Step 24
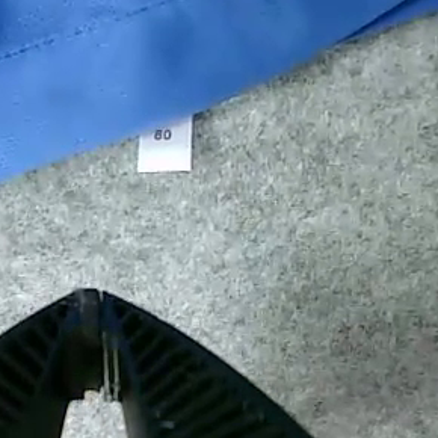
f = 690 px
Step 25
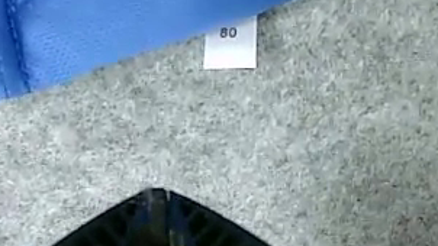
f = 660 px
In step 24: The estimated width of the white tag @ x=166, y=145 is 0.6 inches.
